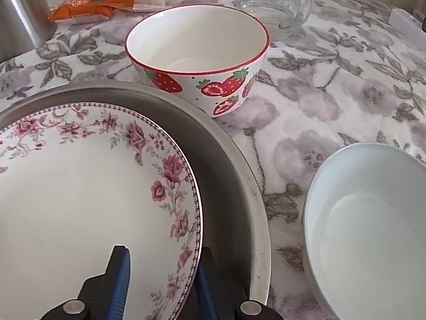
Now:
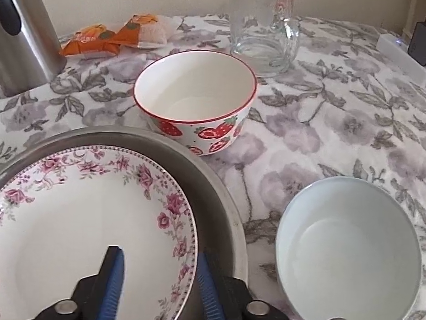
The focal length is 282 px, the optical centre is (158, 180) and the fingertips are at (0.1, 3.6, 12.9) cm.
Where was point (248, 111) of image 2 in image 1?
[258, 72]
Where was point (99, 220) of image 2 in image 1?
[82, 192]
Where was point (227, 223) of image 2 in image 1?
[243, 193]
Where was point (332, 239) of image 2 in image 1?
[364, 218]
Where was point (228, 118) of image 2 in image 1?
[237, 71]
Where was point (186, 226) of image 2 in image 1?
[187, 196]
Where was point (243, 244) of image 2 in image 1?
[264, 220]
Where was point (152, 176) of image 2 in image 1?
[145, 136]
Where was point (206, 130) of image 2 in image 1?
[211, 85]
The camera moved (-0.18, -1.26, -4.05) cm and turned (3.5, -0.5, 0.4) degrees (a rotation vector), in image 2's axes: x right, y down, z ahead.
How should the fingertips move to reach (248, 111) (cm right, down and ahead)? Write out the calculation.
Same point in image 1: (258, 72)
Lens distortion: too large to triangulate
Depth ~ 22.8 cm
Right of the camera ~ 7.8 cm
Down from the camera ~ -5.9 cm
Offset = (right, down, depth) - fingertips = (7.8, -5.9, 22.8) - (0.1, 3.6, 12.9) = (7.7, -9.5, 9.9) cm
Would the fingertips close on that exact spot? no
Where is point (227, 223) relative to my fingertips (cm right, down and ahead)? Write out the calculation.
Same point in image 1: (243, 193)
Lens distortion: small
With the camera's turn undone = (243, 193) rotated by (-3.5, 0.5, -0.4) degrees = (246, 210)
Shift in x = 246 - 227 = 19 px
Pixels from centre = 246 - 158 = 88 px
Depth = (focal length * move right - pixels from centre * move ahead) / shift = (282 * (-0.18) - 88 * (-4.05)) / 19 = (-50.76 - (-356.4)) / 19 = 305.64 / 19 = 16.1 cm
Right of the camera ~ 4.1 cm
Down from the camera ~ 2.5 cm
Offset = (right, down, depth) - fingertips = (4.1, 2.5, 16.1) - (0.1, 3.6, 12.9) = (4.0, -1.1, 3.2) cm
Would the fingertips close on that exact spot? no
